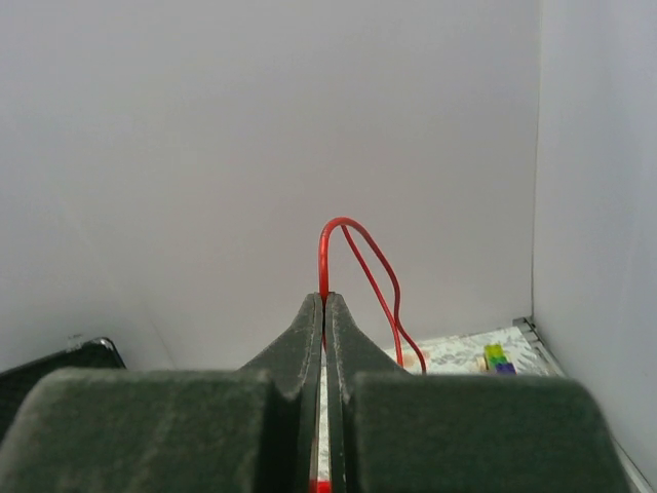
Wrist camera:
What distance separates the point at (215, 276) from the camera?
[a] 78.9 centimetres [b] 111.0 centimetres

[a]

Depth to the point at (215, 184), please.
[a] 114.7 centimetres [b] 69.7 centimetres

[b]

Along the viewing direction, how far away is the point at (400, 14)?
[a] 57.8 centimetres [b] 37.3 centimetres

[a]

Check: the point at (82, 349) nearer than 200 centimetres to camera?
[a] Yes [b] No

[a]

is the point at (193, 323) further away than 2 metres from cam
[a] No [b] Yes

[a]

